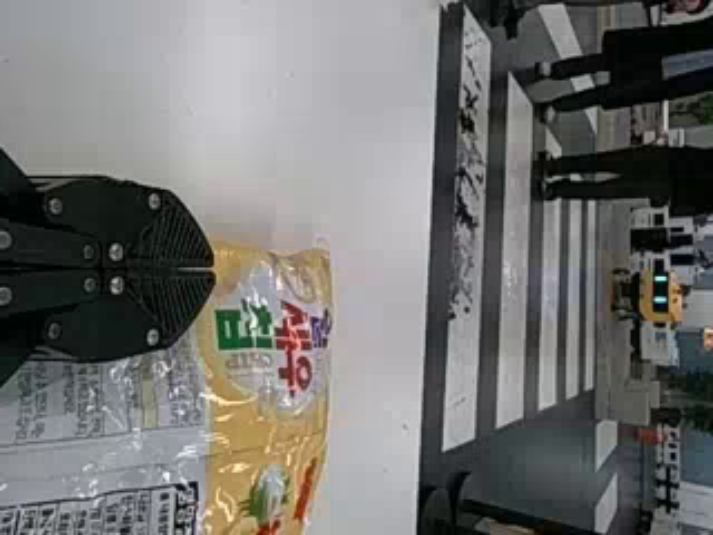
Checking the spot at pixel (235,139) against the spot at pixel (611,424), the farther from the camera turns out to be the spot at pixel (611,424).
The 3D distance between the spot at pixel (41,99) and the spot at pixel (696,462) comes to 1378 centimetres.
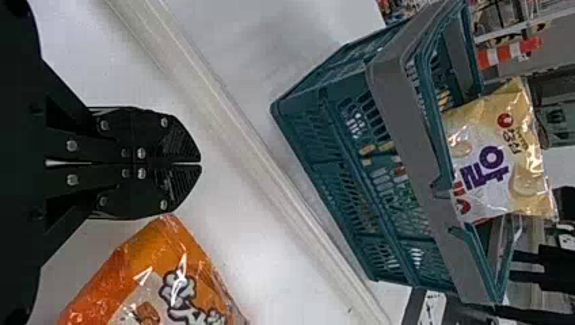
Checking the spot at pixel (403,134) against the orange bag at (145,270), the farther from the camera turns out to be the spot at pixel (403,134).
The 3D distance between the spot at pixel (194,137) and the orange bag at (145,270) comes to 12 centimetres.
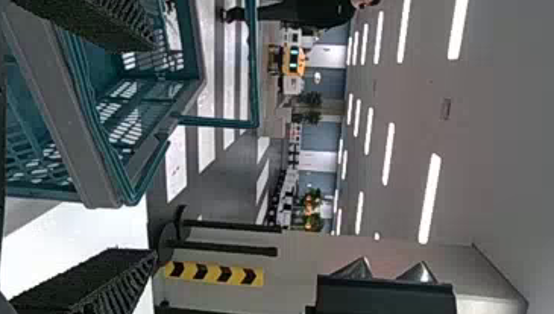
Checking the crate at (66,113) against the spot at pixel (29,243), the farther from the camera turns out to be the spot at pixel (29,243).
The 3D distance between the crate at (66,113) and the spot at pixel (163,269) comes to 258 centimetres.
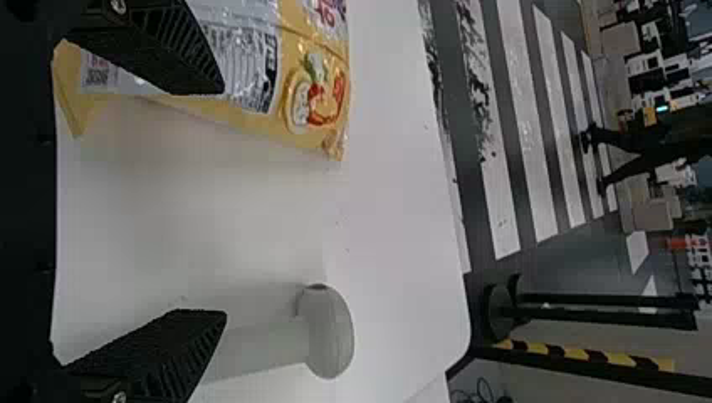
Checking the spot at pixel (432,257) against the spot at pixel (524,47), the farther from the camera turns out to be the spot at pixel (524,47).
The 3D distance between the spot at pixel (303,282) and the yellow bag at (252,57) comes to 19 centimetres.
